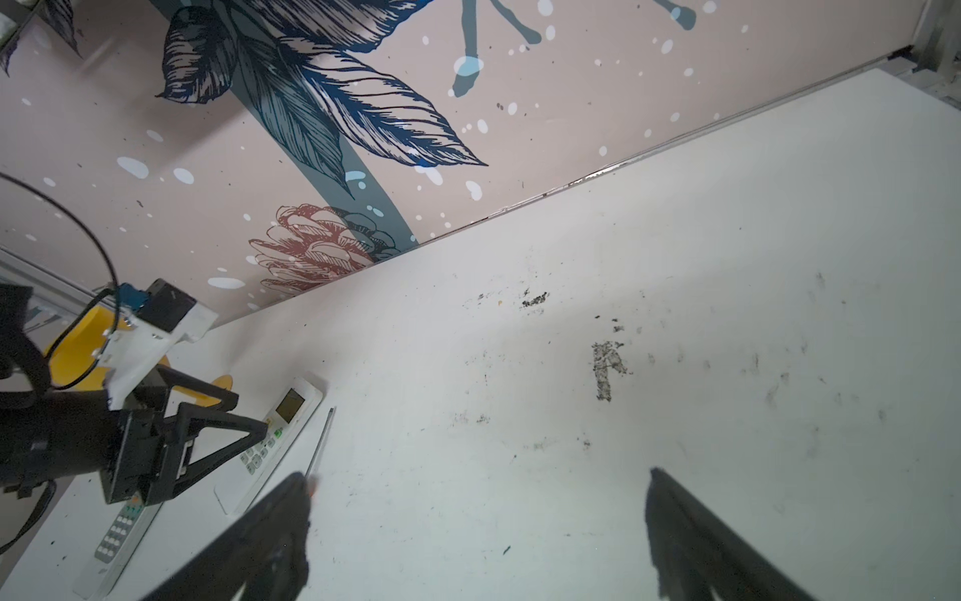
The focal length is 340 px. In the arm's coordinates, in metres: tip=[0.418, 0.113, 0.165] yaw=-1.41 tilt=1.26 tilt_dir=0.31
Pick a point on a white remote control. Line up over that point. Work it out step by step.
White remote control: at (245, 472)
Where the gripper would land: (585, 563)
Gap right in the image: about -0.348 m
Gap up in the image: about 0.093 m
Image right, in the arm's axes = (cos(yaw), sin(yaw)) = (cos(-1.41), sin(-1.41)) = (0.160, -0.987)
Image up, in the arm's axes = (-sin(yaw), cos(yaw)) = (0.987, 0.160)
Move = gap right * image right + gap up * image up = -0.348 * (0.160, -0.987) + 0.093 * (0.987, 0.160) = (0.036, 0.358) m
Goal = tip + move = (0.418, 0.113) + (0.036, 0.358) = (0.454, 0.471) m
Length of the move = sqrt(0.036^2 + 0.358^2) = 0.360 m
Lined up before the move (within 0.02 m)? 0.360 >= 0.02, so no
